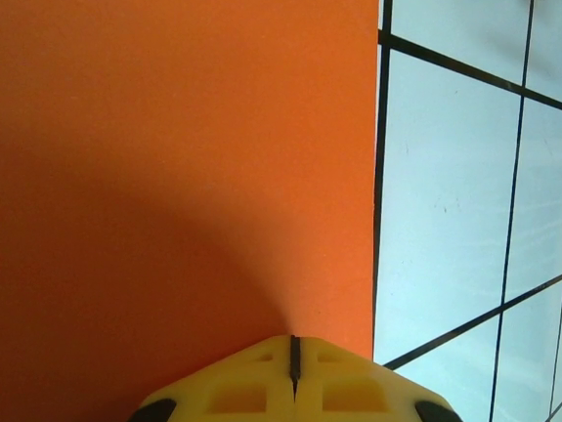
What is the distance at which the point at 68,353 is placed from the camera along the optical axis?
6.5 cm

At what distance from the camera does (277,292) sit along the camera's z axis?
9.2cm

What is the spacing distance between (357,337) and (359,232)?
0.03m

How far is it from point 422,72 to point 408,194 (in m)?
0.04

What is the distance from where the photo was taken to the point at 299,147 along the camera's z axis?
3.57 inches

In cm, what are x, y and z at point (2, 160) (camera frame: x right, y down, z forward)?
(-4.0, -0.7, 5.6)

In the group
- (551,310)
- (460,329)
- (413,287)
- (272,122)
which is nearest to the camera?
(272,122)

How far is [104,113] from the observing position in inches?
2.53

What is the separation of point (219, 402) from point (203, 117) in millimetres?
54

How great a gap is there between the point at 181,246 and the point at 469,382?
15.3cm

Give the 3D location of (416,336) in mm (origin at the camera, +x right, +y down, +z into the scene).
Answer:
(48, 44, 134)

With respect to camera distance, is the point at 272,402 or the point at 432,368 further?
the point at 432,368

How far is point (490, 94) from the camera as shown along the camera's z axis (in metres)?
0.15

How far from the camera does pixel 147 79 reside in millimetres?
68

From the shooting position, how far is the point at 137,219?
0.228ft

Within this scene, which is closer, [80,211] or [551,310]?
[80,211]

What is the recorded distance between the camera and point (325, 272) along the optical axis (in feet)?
0.33
